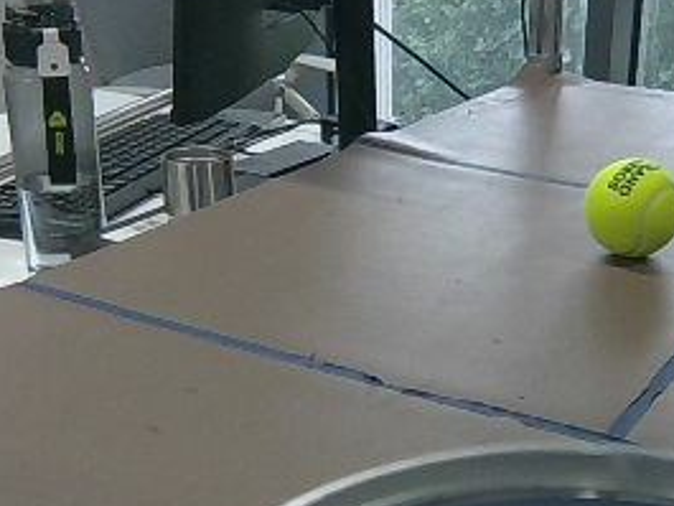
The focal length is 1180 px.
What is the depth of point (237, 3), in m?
1.055
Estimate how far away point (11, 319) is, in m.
0.695
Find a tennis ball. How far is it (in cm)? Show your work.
Position in the image: (634, 199)
Edge pixels: (634, 158), (634, 258)
Size in the image = 258 - 158 = 100 px
Real size: about 6.7 cm
Distance = focal length * real size / size in the image = 1180 * 6.7 / 100 = 79.1 cm
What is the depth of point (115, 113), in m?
1.496
